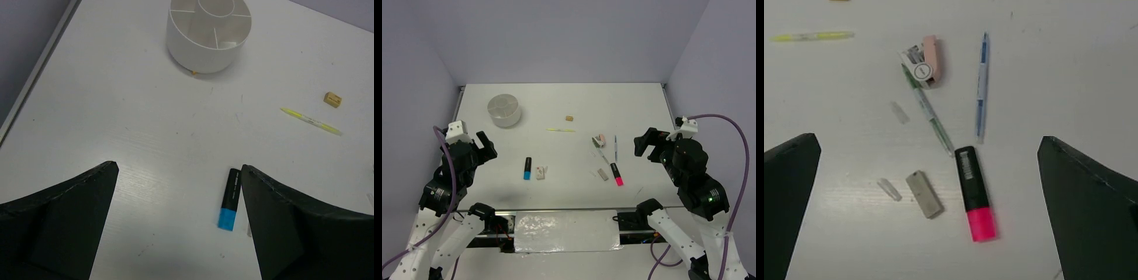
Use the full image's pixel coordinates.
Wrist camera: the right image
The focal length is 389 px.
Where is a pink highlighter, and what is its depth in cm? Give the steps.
Pixel: (974, 192)
Opposite edges: (963, 148), (986, 240)
Apparent size = √((986 − 963)² + (240 − 148)²) = 95 px
Real size ≈ 10.5 cm
Distance = focal length × real size ÷ apparent size = 389 × 10.5 ÷ 95 = 43.0 cm
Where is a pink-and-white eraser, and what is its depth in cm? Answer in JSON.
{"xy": [924, 61], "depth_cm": 49.4}
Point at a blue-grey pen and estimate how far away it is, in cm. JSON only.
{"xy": [981, 85], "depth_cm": 48.4}
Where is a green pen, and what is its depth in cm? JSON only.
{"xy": [933, 115], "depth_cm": 48.6}
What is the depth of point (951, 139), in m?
0.474
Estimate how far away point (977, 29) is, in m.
0.512
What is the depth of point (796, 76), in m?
0.568
